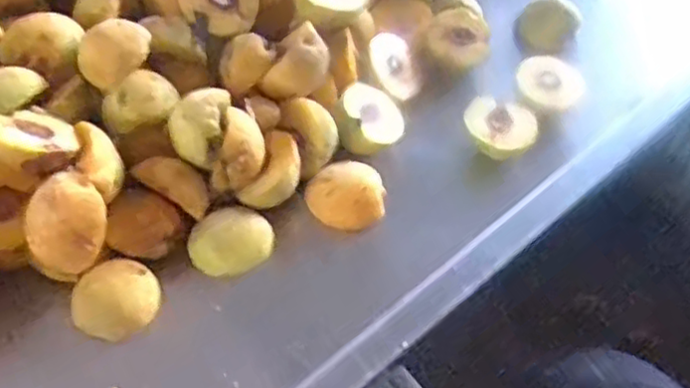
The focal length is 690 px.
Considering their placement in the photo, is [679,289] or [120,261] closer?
[120,261]

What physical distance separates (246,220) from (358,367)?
0.147 meters

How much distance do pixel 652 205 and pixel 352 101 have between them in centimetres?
54.9

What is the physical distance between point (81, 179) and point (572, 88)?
0.397 metres

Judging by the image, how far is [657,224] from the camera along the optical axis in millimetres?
928

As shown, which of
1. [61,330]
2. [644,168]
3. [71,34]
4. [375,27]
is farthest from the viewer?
[644,168]

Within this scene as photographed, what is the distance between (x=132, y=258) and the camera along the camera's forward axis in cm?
48.2

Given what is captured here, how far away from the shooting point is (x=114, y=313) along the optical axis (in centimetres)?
45.5

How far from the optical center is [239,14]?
54.5 cm

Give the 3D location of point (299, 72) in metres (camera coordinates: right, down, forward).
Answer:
(-0.035, -0.094, 0.535)

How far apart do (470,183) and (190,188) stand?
9.65 inches

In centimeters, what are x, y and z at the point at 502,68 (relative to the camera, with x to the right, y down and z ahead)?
(17.7, -14.2, 77.8)

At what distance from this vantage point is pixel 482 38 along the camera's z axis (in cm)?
62.4

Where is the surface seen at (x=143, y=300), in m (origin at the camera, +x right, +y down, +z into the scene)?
(-0.135, 0.072, 0.465)

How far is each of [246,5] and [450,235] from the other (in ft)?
0.841

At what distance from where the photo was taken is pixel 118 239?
0.484m

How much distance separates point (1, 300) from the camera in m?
0.487

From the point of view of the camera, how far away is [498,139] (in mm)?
557

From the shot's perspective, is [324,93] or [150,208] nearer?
[150,208]

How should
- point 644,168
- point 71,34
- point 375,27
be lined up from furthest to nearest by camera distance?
1. point 644,168
2. point 375,27
3. point 71,34

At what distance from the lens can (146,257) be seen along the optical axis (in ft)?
1.605

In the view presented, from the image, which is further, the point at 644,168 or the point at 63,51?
the point at 644,168

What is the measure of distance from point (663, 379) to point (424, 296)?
0.153 meters
